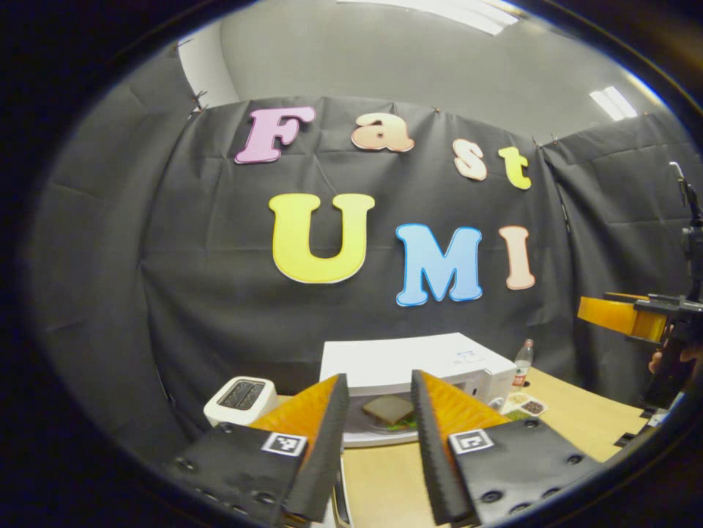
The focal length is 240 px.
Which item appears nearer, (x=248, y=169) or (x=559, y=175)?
(x=248, y=169)

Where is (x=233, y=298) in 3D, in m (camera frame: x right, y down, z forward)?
(-0.381, 0.123, 0.676)

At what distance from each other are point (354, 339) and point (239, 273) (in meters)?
0.45

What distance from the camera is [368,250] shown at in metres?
0.78

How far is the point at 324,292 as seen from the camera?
0.74 meters

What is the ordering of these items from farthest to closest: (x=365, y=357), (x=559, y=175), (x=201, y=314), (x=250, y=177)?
(x=559, y=175) > (x=250, y=177) > (x=201, y=314) > (x=365, y=357)

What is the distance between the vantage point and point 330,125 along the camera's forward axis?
0.81 meters

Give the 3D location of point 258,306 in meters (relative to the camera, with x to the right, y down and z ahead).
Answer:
(-0.295, 0.148, 0.690)

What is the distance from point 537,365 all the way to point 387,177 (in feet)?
3.86

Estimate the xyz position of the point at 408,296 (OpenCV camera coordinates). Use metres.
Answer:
(0.198, 0.129, 0.786)

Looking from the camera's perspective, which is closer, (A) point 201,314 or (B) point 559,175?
(A) point 201,314

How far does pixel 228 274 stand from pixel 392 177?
70.3 cm

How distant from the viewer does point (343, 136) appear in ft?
2.68

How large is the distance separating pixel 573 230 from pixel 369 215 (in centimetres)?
106.3

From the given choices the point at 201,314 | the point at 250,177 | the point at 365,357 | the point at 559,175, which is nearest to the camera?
the point at 365,357

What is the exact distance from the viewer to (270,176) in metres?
0.76

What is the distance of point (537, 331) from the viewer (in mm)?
803

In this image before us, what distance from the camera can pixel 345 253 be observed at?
756mm

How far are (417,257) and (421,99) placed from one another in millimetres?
1729

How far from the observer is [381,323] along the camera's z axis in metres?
0.77

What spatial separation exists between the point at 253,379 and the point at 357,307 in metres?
0.42

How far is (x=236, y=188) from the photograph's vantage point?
0.73 m
